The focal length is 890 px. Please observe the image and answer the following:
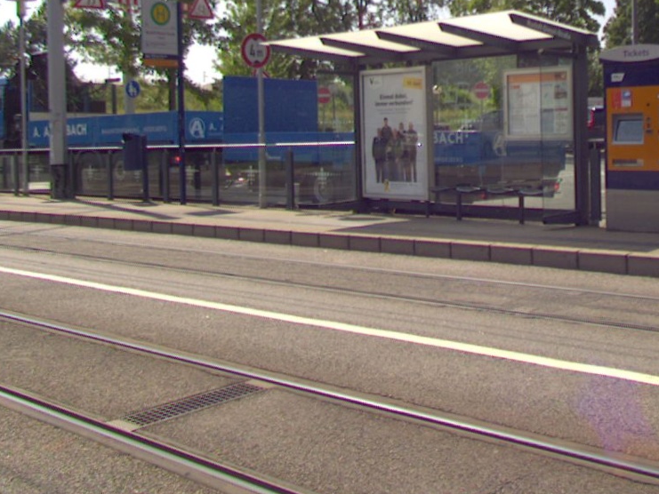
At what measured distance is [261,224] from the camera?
449 inches

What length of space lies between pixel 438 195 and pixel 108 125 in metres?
10.4

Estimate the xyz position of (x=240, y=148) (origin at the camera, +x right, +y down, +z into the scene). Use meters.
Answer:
(-1.68, -1.85, 17.14)

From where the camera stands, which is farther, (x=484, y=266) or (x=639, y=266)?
(x=484, y=266)

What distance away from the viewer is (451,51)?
11.7 m

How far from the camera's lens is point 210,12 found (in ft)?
72.1

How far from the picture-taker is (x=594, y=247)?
7.95m

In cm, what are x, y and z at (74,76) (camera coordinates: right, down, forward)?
(-676, -444, 2402)

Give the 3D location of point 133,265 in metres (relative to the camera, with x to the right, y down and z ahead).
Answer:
(-2.02, 0.16, 9.61)

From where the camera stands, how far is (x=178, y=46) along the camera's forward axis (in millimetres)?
15957

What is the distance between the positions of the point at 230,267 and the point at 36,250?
11.3 ft

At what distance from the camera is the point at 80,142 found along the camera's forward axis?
21.1 m

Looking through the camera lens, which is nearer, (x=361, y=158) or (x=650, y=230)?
(x=650, y=230)

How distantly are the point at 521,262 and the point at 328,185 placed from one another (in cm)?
763

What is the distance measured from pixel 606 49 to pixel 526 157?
4770 mm

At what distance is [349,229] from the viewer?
33.2ft

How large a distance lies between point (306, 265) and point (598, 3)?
167ft

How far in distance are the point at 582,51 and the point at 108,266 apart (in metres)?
5.92

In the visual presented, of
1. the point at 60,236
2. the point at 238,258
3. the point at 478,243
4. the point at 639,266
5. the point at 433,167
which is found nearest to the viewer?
the point at 639,266

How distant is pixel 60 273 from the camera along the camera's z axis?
916 centimetres

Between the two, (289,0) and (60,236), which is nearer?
(60,236)

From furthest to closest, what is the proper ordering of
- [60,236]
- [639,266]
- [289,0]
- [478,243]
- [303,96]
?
[289,0]
[303,96]
[60,236]
[478,243]
[639,266]

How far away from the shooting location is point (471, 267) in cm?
822
